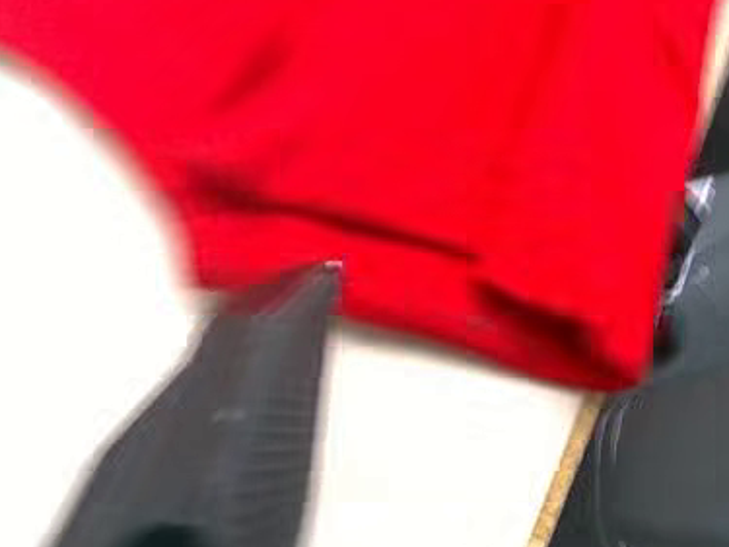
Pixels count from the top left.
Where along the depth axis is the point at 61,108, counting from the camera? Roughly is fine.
150 millimetres
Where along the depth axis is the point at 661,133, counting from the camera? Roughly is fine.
163 millimetres
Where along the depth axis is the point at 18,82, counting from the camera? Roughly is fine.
153 millimetres
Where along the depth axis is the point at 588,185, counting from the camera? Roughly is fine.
155 millimetres
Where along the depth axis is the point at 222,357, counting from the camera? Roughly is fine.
75 millimetres
